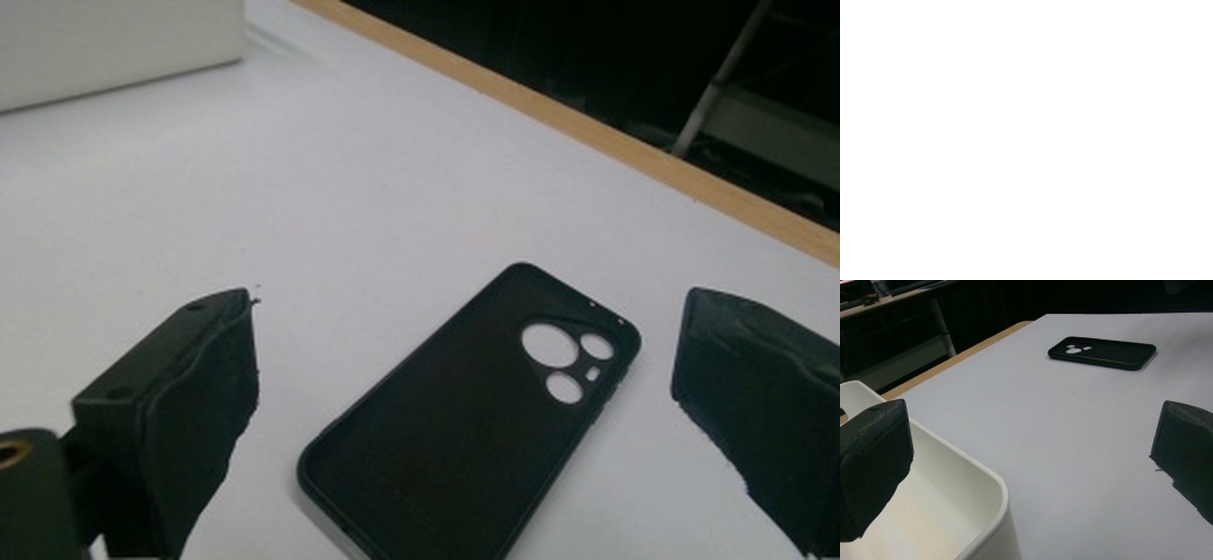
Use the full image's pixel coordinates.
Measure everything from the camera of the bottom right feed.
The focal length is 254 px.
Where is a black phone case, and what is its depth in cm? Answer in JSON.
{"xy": [1102, 352], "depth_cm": 43.5}
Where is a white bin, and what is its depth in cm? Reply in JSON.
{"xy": [960, 514], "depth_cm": 21.7}
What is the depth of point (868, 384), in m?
1.63
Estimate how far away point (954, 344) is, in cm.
236.4
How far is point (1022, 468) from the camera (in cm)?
25.8
